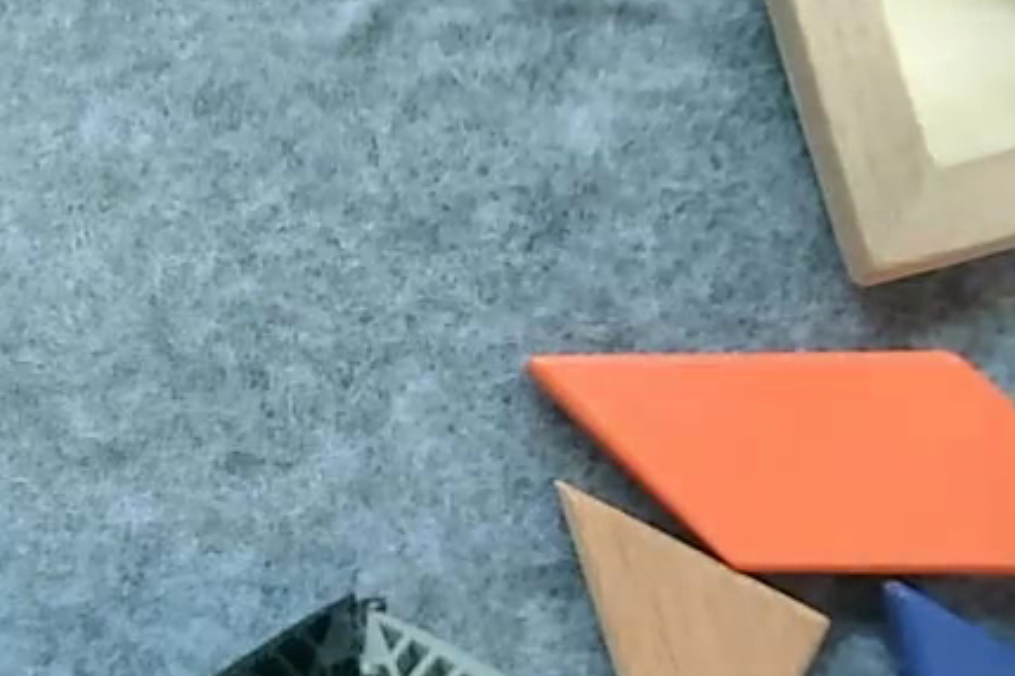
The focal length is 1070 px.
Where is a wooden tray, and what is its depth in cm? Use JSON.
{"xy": [987, 109], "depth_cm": 12.6}
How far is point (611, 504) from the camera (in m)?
0.131
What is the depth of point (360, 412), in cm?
13.6
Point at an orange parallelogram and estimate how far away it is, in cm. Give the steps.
Location: (803, 462)
Edge pixels: (851, 353), (851, 573)
Size in the image = 573 - 353 = 220 px
True size ≈ 2.5 cm
Depth = focal length · true size / size in the image = 1070 · 2.5 / 220 = 12.2 cm
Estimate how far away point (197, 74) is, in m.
0.142
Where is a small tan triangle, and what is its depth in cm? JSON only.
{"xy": [713, 651], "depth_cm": 12.0}
